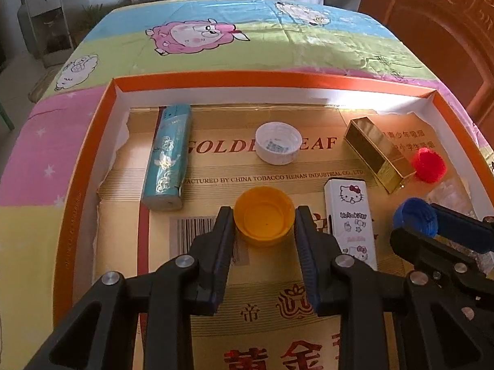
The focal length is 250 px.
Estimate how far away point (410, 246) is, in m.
0.11
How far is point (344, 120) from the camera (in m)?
0.20
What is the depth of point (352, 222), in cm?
12.7
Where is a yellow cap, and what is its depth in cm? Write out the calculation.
Location: (264, 212)
Opposite edges: (264, 186), (264, 246)
Span in the image = 246 - 186 = 60 px
Real span: about 3.0 cm
Depth = focal length * real span / span in the image = 250 * 3.0 / 60 = 12.5 cm
